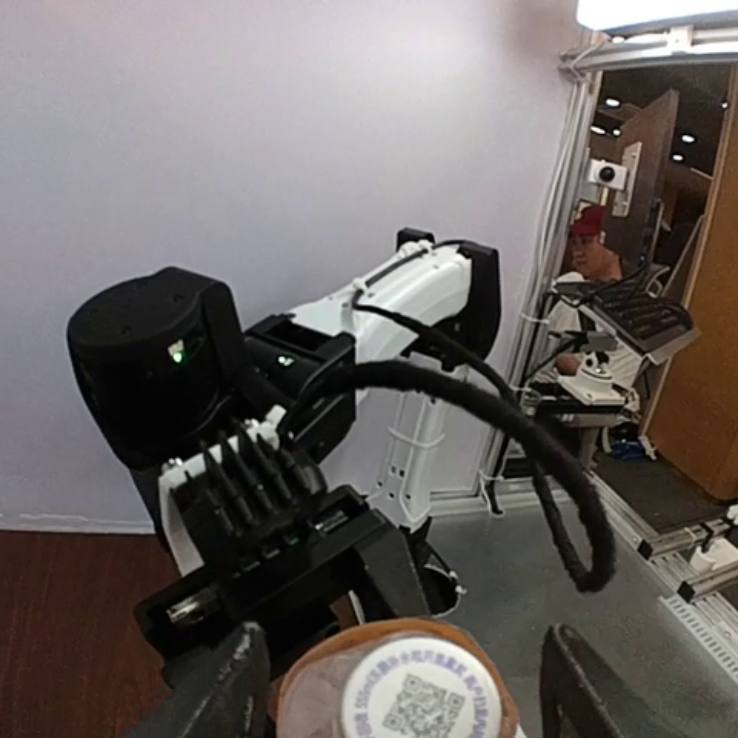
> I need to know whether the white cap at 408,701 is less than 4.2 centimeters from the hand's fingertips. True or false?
true
